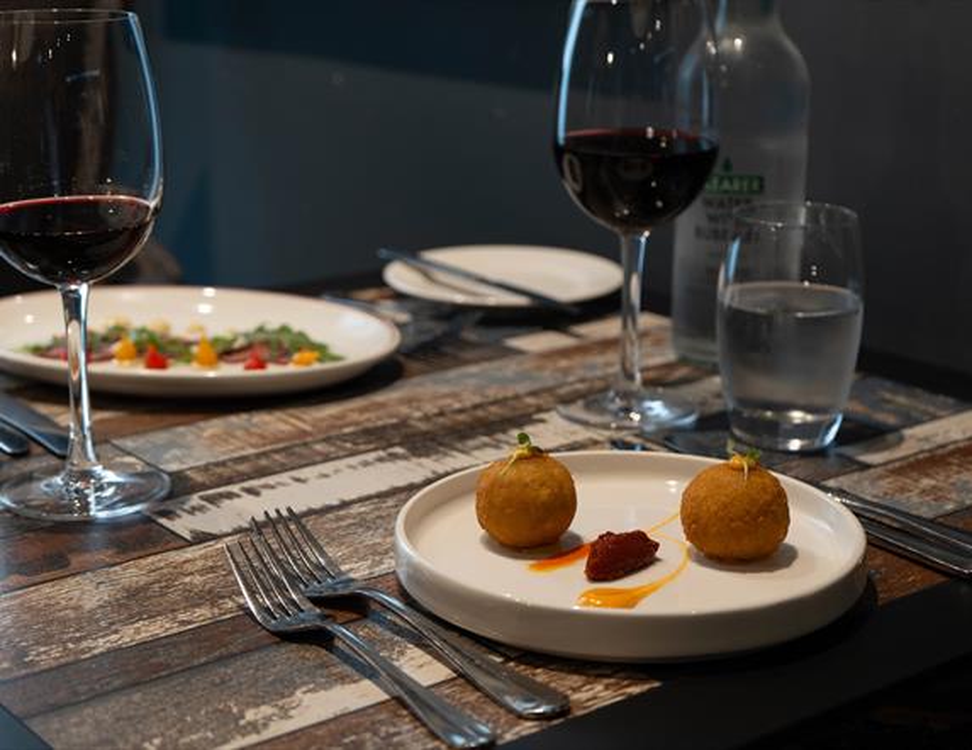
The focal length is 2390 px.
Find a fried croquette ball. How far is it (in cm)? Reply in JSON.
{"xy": [526, 498], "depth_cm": 101.6}
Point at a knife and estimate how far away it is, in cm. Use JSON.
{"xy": [475, 279], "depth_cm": 157.6}
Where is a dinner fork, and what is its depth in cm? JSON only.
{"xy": [436, 637], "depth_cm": 96.7}
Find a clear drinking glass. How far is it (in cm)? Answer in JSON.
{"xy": [789, 323], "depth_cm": 123.0}
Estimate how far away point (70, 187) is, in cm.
111.2
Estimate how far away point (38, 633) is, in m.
0.999
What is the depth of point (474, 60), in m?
2.095
